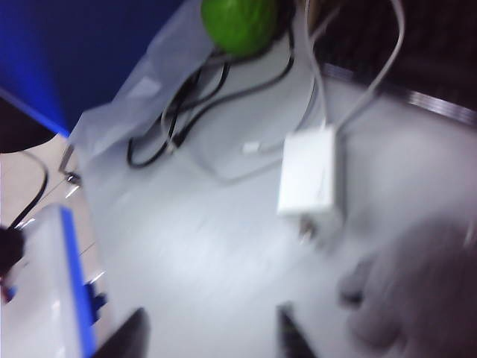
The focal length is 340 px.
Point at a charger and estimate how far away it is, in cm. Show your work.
Location: (311, 188)
Endpoints: (310, 129), (310, 236)
Apparent size = 236 - 129 = 107 px
Real size ≈ 8.4 cm
Distance from the camera = focal length * real size / apparent size = 340 * 8.4 / 107 = 26.7 cm
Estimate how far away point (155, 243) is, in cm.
34.0
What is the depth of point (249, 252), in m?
0.282
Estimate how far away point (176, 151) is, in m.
0.394
